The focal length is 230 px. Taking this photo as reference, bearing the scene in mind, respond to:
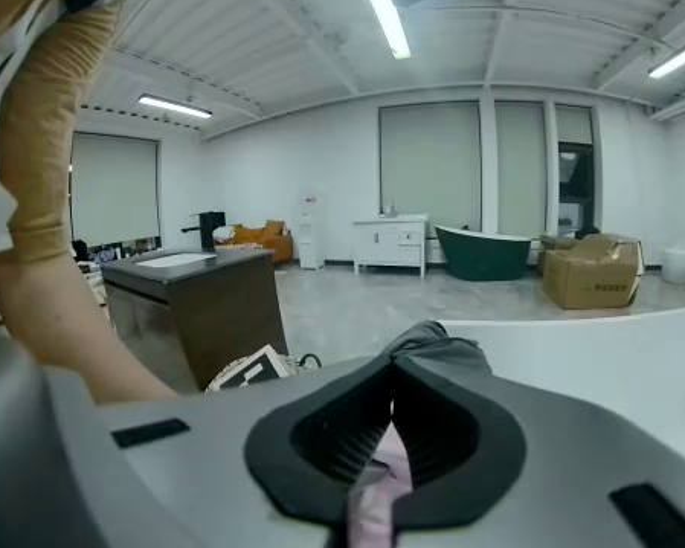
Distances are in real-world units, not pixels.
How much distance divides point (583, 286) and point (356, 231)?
269.2cm

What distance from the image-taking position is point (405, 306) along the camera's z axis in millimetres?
2130

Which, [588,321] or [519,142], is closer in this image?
[588,321]

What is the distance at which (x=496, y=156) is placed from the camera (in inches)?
97.02

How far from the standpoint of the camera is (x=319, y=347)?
162.5 centimetres

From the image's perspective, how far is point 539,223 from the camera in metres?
2.531

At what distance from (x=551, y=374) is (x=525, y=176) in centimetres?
325.3

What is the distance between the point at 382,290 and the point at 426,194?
1.681 m

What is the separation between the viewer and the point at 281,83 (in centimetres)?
279.5

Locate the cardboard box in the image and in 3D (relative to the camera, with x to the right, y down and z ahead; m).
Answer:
(591, 275), at (2.110, 0.089, 1.279)

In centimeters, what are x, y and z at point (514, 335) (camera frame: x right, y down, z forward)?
(47.7, 19.1, 53.4)

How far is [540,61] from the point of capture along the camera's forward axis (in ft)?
4.734

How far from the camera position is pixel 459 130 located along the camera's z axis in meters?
2.658

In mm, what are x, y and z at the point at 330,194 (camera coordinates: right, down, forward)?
(-228, -1290, 3669)

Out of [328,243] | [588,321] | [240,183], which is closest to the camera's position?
[588,321]

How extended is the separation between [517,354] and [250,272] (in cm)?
96.7

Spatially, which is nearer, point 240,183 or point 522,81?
point 522,81

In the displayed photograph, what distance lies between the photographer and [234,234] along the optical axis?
4.477m
